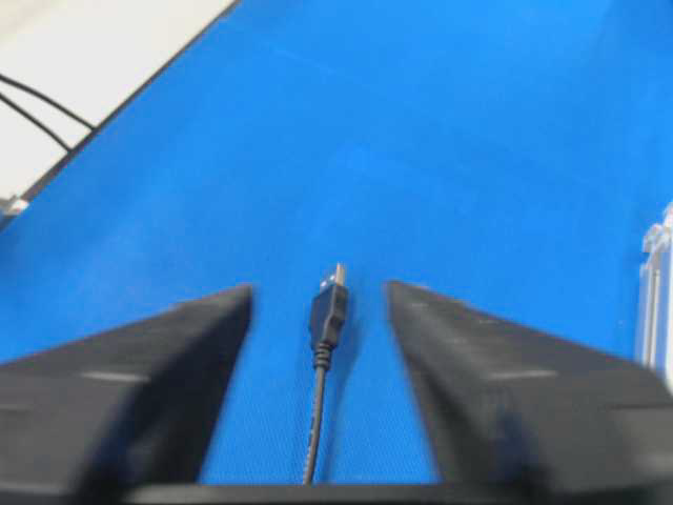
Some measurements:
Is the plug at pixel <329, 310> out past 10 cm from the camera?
yes
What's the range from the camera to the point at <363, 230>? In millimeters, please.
312 mm
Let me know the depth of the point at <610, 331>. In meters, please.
0.294 m
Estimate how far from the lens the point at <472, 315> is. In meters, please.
0.122 m
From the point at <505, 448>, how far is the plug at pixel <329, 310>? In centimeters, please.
18.6 cm
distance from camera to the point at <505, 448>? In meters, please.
0.081 m
